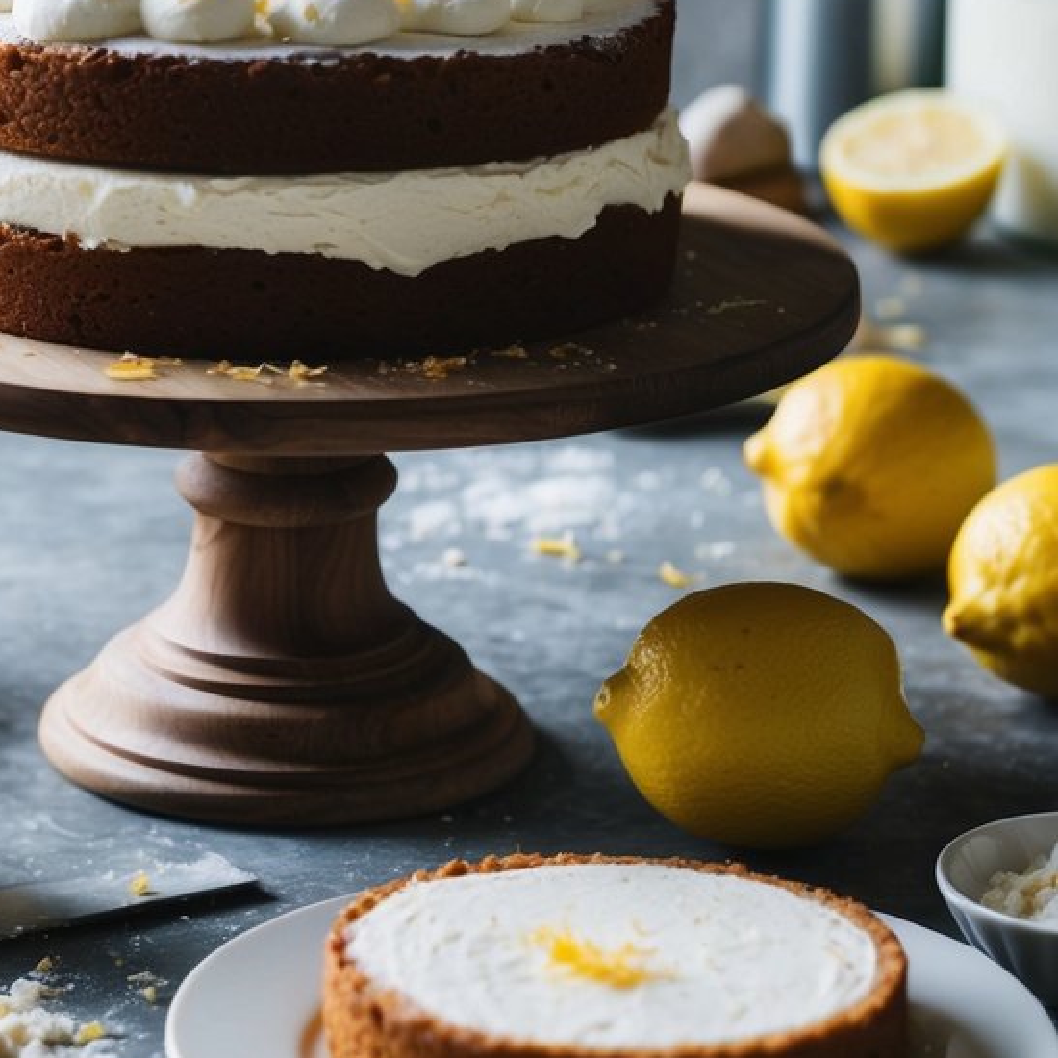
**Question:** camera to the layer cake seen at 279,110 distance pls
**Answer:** 1.106 meters.

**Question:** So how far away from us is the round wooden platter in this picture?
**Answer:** 1.167 meters.

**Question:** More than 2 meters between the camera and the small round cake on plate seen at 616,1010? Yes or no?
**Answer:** No.

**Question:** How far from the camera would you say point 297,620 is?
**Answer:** 1.181 meters.

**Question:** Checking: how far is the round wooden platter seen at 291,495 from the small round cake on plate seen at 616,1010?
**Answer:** 0.244 meters.

